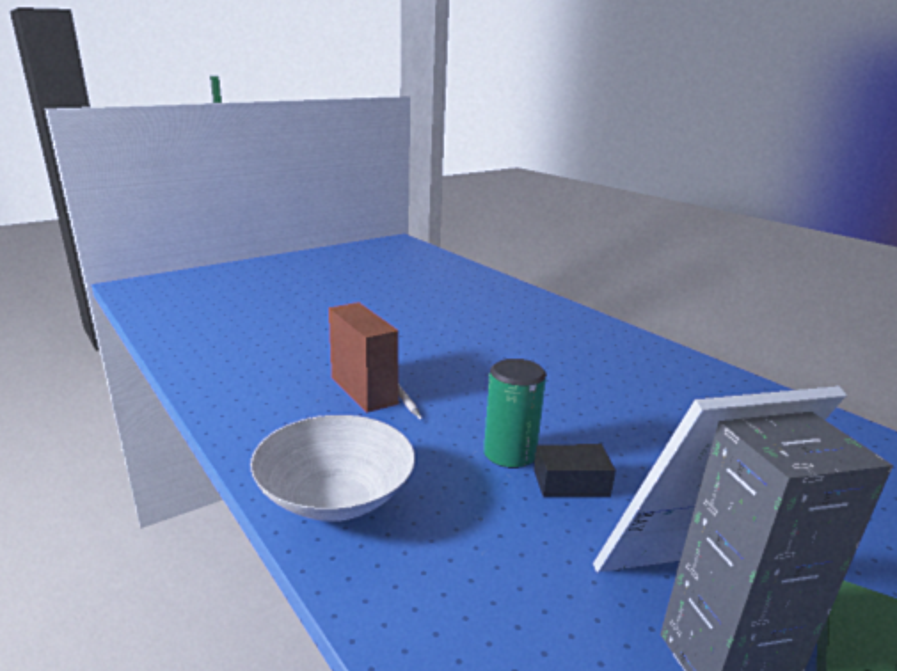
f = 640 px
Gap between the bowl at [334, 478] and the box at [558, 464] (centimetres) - 15.0 centimeters
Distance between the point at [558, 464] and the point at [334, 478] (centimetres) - 25.9 centimeters
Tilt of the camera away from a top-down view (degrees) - 66°
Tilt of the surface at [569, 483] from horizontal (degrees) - 90°
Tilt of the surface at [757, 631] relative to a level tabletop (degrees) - 90°
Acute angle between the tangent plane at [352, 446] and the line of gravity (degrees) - 43°
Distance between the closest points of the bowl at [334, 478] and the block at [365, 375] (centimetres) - 10.8 centimeters
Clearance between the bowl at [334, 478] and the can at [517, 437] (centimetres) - 11.0 centimeters
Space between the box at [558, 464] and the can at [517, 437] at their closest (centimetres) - 0.9 centimeters
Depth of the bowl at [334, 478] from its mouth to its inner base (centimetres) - 5.6 centimeters
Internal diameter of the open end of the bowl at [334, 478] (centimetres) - 17.4 centimeters
